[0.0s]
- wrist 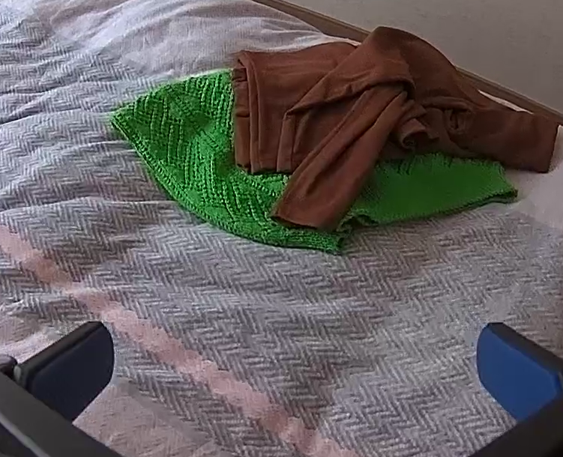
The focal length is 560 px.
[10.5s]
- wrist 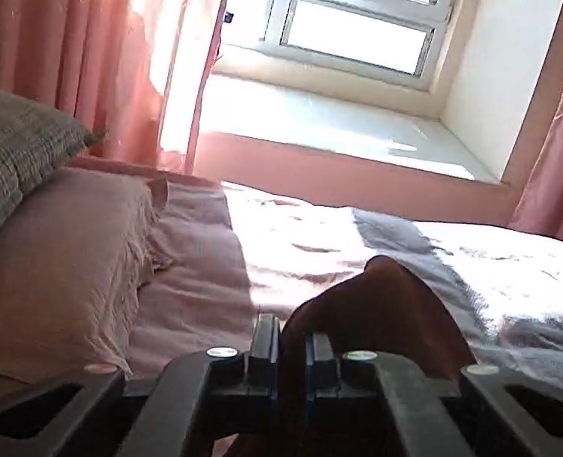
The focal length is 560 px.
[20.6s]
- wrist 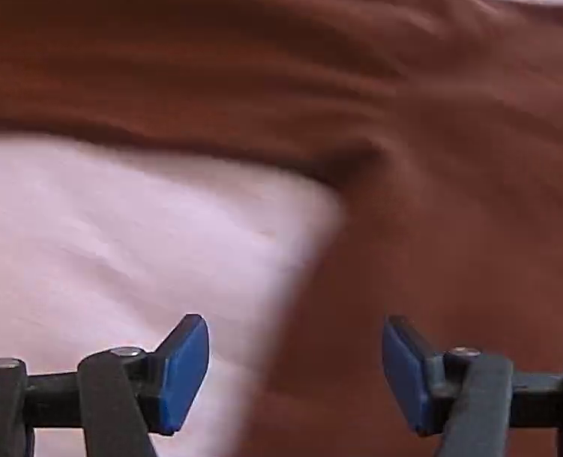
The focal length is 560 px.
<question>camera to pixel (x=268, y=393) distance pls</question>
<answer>19.5 cm.</answer>
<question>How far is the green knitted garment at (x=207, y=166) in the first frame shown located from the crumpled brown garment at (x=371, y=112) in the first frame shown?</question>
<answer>19.1 cm.</answer>
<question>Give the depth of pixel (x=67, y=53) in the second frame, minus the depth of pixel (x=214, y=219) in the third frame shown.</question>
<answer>111.8 cm.</answer>
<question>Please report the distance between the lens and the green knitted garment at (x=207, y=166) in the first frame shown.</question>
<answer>59.3 cm.</answer>
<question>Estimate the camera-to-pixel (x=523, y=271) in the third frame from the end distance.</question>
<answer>54.1 cm.</answer>
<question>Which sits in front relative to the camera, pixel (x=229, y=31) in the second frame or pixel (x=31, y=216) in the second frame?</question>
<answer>Pixel (x=31, y=216) in the second frame.</answer>
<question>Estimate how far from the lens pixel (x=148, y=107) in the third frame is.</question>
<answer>24.9 cm.</answer>
